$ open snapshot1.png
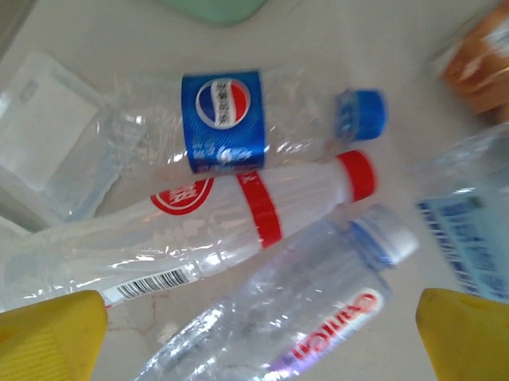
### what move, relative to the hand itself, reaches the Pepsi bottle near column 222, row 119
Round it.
2 cm to the left, 4 cm up, 9 cm forward.

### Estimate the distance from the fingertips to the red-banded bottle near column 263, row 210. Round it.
Roughly 7 cm.

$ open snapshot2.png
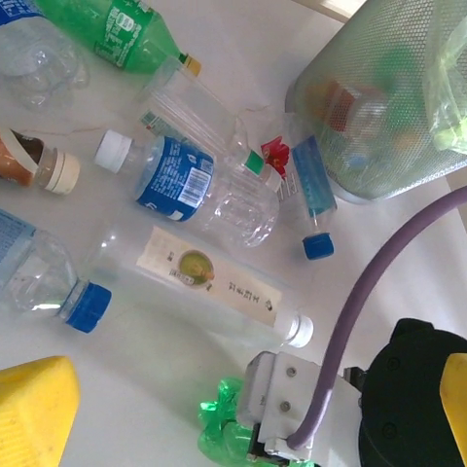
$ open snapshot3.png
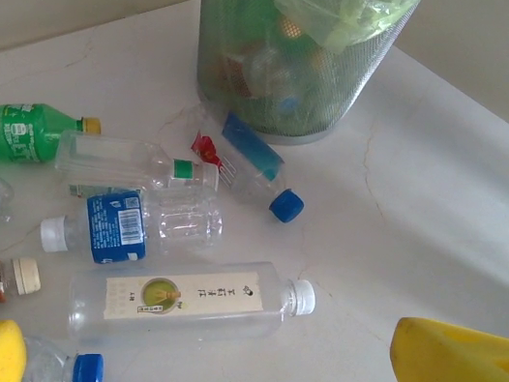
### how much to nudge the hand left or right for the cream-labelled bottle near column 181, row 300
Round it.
2 cm to the left.

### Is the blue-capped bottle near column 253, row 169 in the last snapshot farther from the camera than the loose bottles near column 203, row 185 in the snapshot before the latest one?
Yes.

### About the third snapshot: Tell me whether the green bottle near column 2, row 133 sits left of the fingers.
Yes.

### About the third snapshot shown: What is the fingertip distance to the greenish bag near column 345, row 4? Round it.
Roughly 32 cm.

